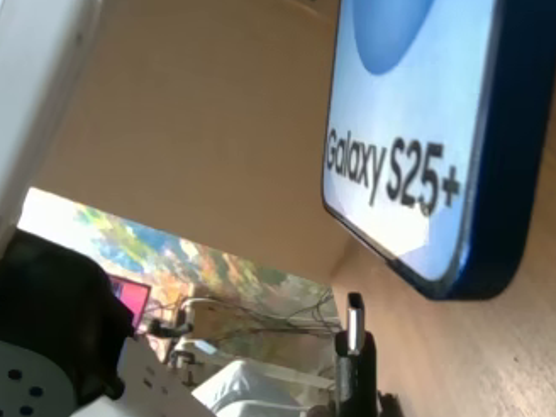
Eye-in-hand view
[INFO] the surface at (65, 158) depth from viewpoint: 35 in
[INFO] depth at the surface at (229, 78): 33 in
[INFO] range to the surface at (351, 187): 4 in
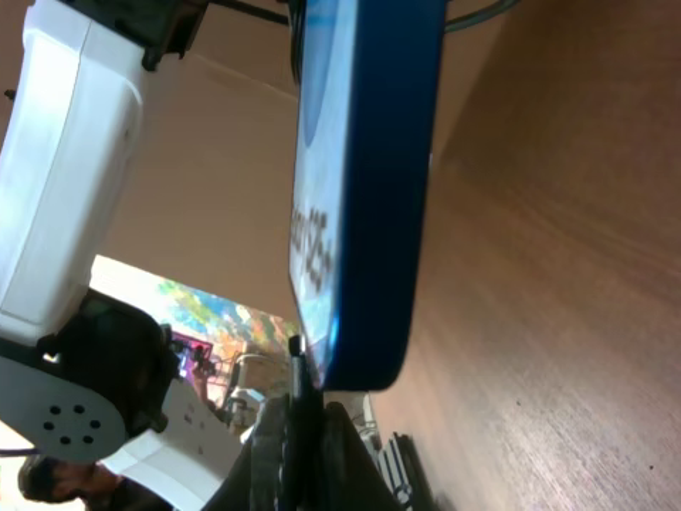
[INFO] the surface at (613, 175) depth from viewpoint: 17 in
[INFO] depth at the surface at (118, 385): 11 in
[INFO] range to the surface at (207, 304): 115 in
